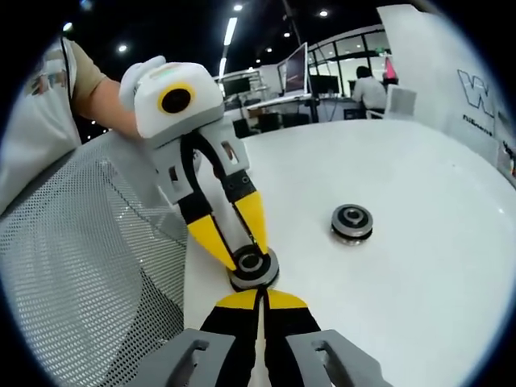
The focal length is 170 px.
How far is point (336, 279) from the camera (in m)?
0.12
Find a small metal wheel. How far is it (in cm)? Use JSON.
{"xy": [256, 270], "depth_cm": 12.0}
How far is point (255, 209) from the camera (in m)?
0.13
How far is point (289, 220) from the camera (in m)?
0.19
